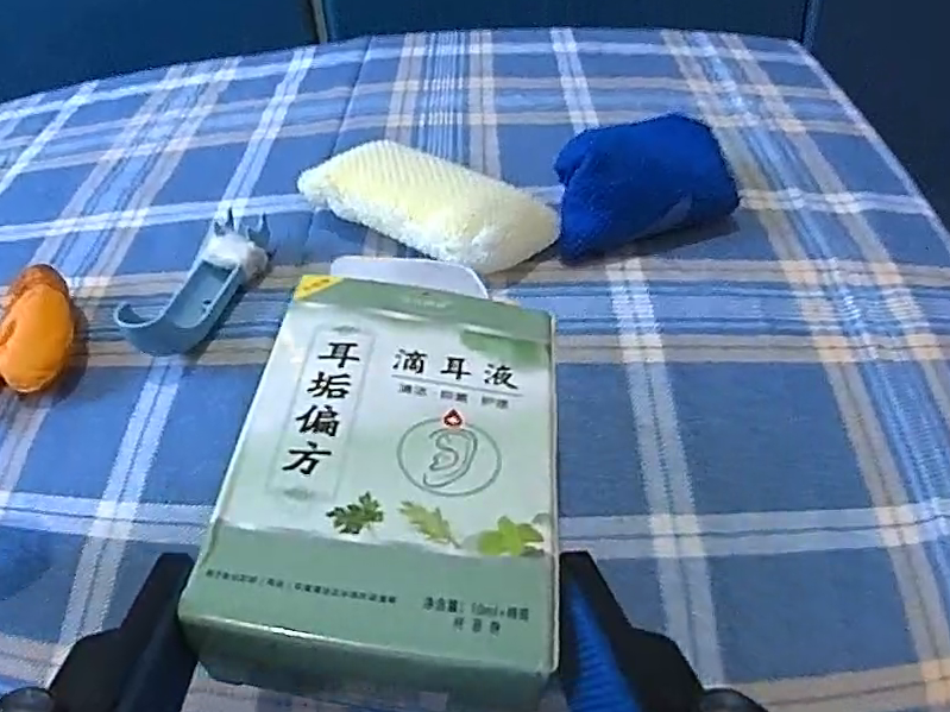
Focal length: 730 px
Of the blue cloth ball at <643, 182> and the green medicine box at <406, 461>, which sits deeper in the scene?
That would be the blue cloth ball.

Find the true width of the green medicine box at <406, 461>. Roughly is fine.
roughly 5 cm

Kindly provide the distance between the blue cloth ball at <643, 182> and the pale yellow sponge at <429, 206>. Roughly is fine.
7 cm or so.

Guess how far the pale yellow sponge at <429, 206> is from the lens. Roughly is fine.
24 cm or so.

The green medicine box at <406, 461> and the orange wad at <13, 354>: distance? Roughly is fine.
About 17 cm.

